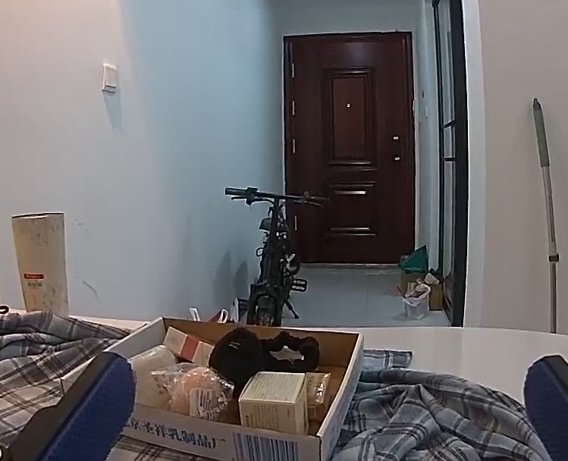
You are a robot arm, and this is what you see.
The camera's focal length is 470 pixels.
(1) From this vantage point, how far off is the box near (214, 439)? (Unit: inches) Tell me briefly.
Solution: The box near (214, 439) is at a depth of 12.7 in.
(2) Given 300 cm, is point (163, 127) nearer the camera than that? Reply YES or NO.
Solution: YES
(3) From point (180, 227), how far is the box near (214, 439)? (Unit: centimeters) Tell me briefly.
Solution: The box near (214, 439) lies at a distance from point (180, 227) of about 187.7 cm.
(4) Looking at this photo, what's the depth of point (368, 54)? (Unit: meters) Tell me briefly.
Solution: Relative to the camera, point (368, 54) sits at a depth of 4.123 m.
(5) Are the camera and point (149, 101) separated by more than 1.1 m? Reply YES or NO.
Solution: YES
